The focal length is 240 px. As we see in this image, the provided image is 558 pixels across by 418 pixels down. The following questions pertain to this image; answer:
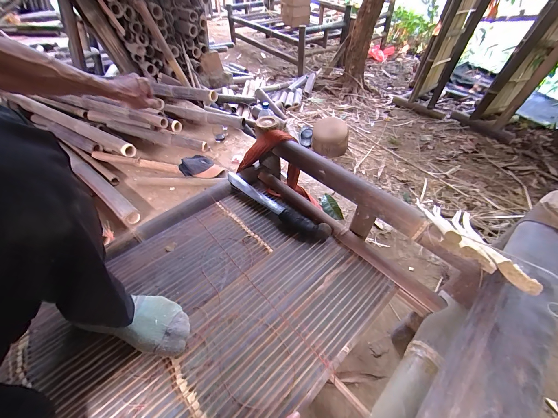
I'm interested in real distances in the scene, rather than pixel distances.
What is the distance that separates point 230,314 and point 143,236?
0.311m

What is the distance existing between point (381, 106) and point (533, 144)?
3.800ft

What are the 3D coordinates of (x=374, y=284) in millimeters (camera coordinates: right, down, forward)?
(214, 168, 540)

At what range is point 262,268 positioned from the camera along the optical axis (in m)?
0.563

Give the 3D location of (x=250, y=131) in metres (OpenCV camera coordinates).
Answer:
(-0.191, -0.530, 1.640)

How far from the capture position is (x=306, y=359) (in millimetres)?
431

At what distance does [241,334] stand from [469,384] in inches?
14.03

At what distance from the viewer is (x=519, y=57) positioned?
1776 millimetres

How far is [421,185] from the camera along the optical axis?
1582 millimetres

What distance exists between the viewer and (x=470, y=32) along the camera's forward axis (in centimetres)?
202.8

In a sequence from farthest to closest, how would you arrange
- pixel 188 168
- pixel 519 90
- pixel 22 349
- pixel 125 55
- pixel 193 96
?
pixel 519 90 > pixel 125 55 > pixel 193 96 > pixel 188 168 > pixel 22 349

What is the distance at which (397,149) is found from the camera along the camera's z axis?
5.978 feet

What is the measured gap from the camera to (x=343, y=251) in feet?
1.964

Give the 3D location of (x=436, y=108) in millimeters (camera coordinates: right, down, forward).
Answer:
(1449, -925, 2223)

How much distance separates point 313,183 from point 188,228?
762 mm

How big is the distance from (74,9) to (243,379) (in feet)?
7.193

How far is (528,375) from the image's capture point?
8.29 inches

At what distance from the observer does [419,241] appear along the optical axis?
49.9 centimetres

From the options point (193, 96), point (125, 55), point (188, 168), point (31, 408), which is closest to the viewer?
point (31, 408)

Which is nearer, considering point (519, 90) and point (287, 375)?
point (287, 375)

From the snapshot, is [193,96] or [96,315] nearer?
[96,315]

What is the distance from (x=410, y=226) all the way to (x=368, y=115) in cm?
197.5

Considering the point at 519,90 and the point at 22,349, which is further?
the point at 519,90
